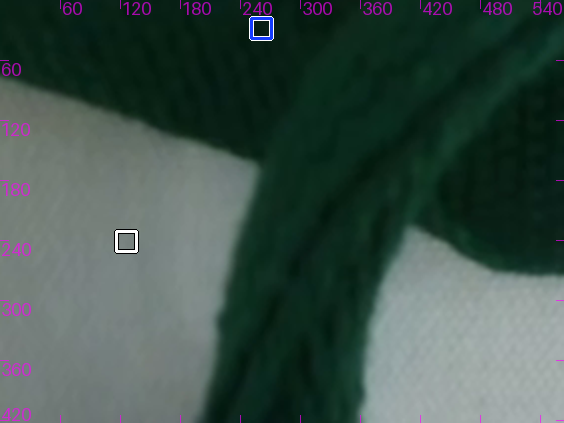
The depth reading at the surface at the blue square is 4.2 inches.
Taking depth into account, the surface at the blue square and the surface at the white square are 1.0 inches apart.
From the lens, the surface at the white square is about 4.7 inches away.
